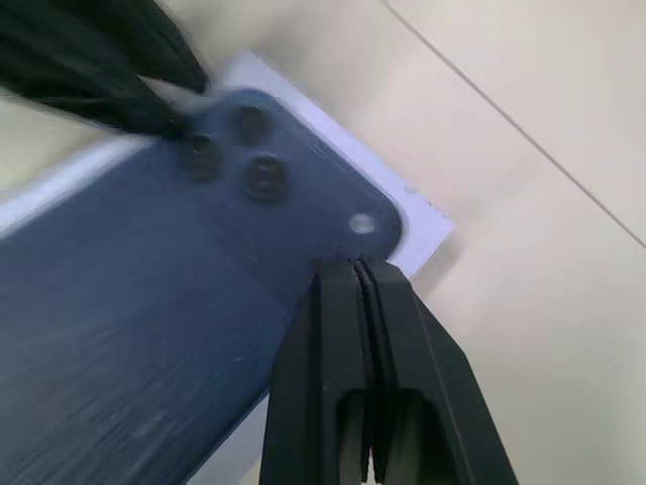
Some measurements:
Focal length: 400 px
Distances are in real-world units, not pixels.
<question>How much is the distance from the point at column 490, row 100 to the point at column 331, row 348?</question>
<answer>About 16.7 cm.</answer>
<question>How far is the point at column 121, row 164 from me, looking through this camera?</question>
<answer>12.0 cm or so.</answer>
<question>Find the depth of the point at column 83, row 336.</question>
<answer>Looks like 9.4 cm.</answer>
<question>Depth reading at the point at column 82, row 95?</question>
<answer>It's 9.9 cm away.</answer>
<question>Tell me how far into the scene the point at column 76, row 440 sits, measured from the camera.</question>
<answer>Depth: 8.7 cm.</answer>
